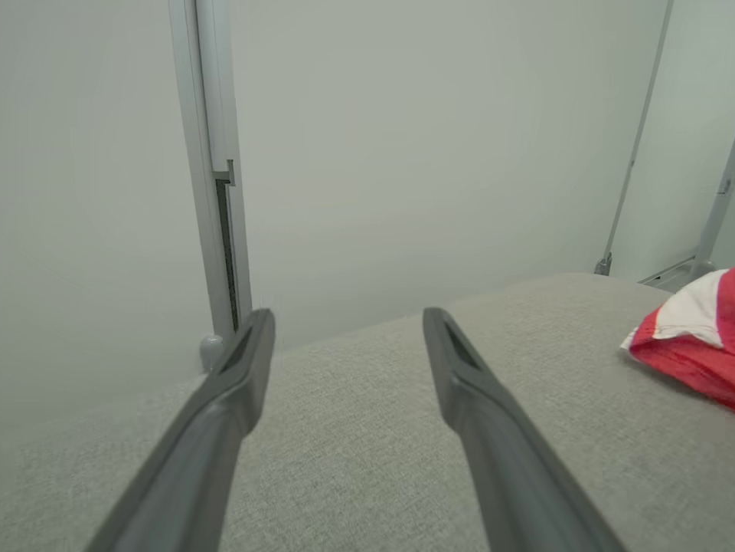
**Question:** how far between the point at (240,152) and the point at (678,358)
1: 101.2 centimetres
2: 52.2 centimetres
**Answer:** 2

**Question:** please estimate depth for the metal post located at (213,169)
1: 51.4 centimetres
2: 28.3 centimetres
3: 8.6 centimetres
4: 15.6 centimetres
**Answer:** 1

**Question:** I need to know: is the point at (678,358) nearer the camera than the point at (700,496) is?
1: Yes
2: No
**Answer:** 2

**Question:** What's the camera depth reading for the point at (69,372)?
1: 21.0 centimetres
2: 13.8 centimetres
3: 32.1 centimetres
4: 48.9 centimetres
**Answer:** 4

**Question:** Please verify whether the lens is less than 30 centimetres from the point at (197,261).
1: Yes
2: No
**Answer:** 2

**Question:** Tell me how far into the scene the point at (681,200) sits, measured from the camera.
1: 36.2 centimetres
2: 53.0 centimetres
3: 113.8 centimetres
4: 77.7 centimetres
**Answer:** 3

